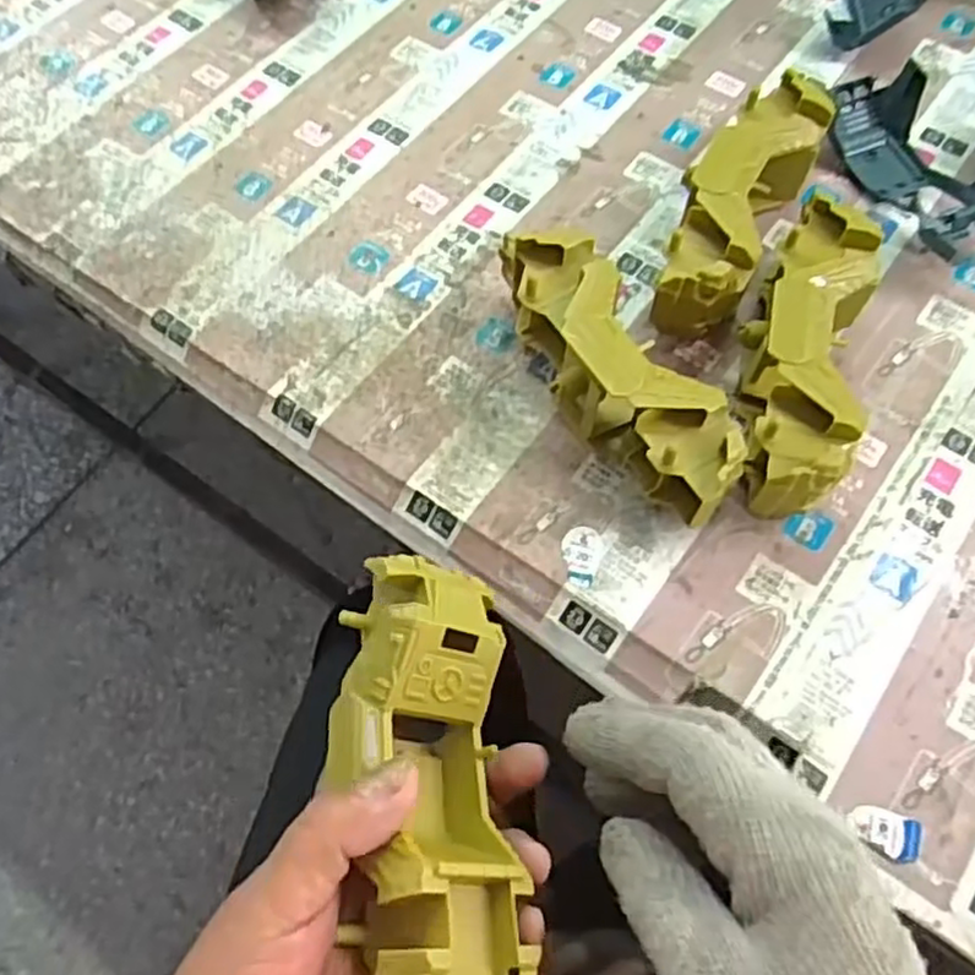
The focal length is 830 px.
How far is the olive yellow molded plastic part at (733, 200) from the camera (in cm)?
45.2
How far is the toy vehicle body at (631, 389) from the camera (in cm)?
41.1
